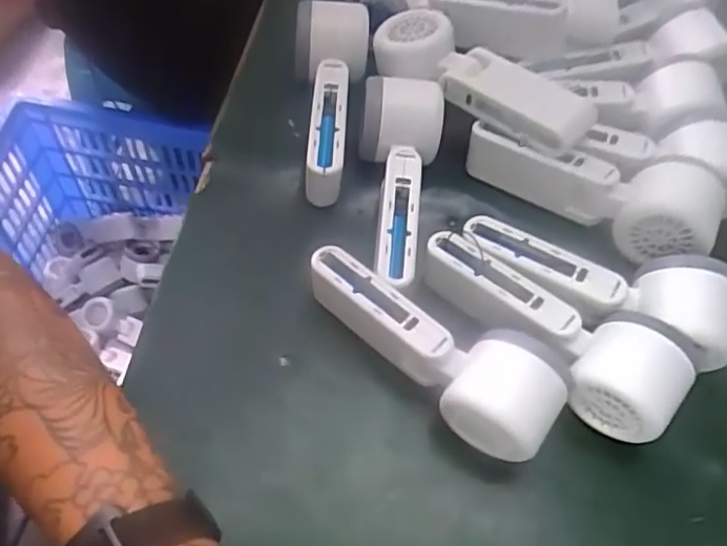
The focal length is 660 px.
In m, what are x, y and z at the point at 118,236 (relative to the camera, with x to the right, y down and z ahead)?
(-0.381, -0.055, 1.005)

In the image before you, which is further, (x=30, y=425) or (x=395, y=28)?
(x=395, y=28)

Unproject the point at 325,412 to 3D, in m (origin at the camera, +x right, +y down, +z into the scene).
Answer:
(-0.024, 0.084, 0.392)

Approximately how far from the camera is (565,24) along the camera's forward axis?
49.0 cm

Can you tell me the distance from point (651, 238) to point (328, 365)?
0.217m

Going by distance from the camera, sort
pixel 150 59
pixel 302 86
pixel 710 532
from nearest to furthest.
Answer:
pixel 710 532 < pixel 302 86 < pixel 150 59

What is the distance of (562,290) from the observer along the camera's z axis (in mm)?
403

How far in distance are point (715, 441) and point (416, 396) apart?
173 mm

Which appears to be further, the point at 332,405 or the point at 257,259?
the point at 257,259

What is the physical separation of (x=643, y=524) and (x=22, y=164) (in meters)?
0.925

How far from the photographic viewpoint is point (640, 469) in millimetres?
384

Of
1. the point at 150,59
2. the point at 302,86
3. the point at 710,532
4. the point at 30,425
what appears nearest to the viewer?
the point at 30,425

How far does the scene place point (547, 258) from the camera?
41.3 centimetres

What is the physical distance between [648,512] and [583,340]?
10.2 cm

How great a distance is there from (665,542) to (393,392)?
16.9 cm

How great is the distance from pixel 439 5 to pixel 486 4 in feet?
0.108

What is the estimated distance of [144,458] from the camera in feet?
0.987

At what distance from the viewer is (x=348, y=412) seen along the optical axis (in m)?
0.391

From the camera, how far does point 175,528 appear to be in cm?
28.1

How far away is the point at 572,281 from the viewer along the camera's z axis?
400mm

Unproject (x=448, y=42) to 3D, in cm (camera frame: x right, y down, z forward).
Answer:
(5.6, -15.6, 46.4)

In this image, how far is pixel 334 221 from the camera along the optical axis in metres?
0.462

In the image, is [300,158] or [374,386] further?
[300,158]
